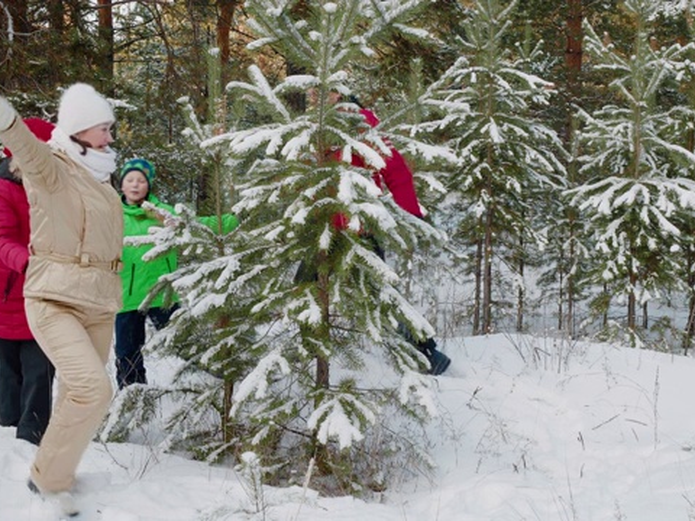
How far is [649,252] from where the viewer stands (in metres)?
11.6

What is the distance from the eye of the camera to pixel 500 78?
37.0ft

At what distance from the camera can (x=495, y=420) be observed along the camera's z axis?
517 cm

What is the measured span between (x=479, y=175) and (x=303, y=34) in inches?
329

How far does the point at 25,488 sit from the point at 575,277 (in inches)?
536

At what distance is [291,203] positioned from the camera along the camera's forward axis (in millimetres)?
4200

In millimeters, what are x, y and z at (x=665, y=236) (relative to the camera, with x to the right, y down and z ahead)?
(5357, -403, 11434)

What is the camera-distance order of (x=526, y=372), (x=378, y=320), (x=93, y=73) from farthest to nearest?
(x=93, y=73)
(x=526, y=372)
(x=378, y=320)

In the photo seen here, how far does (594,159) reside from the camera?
12131mm

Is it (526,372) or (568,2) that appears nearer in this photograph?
(526,372)

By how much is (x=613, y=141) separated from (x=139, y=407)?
947cm

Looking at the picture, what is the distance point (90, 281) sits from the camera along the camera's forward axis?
3.40 meters

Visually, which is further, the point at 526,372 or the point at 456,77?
the point at 456,77

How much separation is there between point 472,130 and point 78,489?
9.99 m

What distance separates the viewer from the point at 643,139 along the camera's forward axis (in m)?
10.9

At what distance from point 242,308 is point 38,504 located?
169 centimetres

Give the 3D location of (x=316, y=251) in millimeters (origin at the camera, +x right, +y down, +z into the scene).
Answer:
(-192, -58, 4176)

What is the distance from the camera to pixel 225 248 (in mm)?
4764

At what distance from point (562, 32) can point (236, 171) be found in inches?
636

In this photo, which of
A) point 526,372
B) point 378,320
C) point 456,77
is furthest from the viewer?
point 456,77

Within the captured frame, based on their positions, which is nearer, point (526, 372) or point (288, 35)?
point (288, 35)

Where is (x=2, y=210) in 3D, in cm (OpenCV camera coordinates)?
(-203, -29, 400)

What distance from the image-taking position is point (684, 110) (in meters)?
11.9
